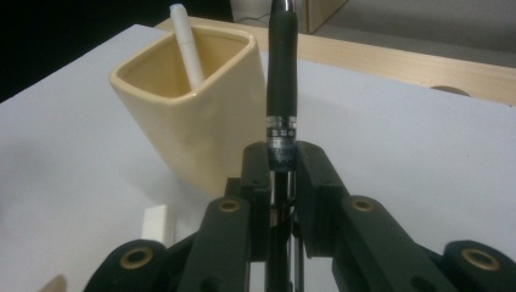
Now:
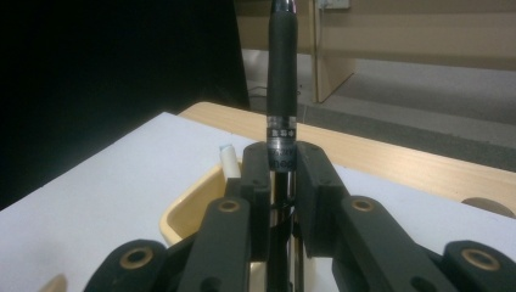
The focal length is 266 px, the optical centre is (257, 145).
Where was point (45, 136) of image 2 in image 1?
[15, 62]
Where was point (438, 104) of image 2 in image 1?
[433, 32]
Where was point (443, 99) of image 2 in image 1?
[439, 27]
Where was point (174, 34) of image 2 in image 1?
out of view
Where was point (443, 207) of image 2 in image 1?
[405, 92]
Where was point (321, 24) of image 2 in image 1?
out of view
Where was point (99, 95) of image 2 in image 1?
[68, 17]
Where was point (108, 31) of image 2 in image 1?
out of view
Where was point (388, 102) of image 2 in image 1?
[382, 32]
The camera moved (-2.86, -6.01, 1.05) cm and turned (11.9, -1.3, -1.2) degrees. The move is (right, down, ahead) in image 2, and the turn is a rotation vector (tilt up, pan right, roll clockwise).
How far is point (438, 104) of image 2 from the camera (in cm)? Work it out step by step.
In image 1: (433, 32)
Lens distortion: small
Without the rotation = (433, 32) rotated by (-11.9, 1.3, 1.2) degrees = (432, 95)
Disparity in y = 95 − 104 = -9 px, too small to triangulate
Estimated depth ≈ 166.4 cm
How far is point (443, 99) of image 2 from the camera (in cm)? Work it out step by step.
In image 1: (439, 27)
Lens distortion: small
Without the rotation = (439, 27) rotated by (-11.9, 1.3, 1.2) degrees = (438, 91)
Disparity in y = 91 − 99 = -8 px, too small to triangulate
Estimated depth ≈ 169.6 cm
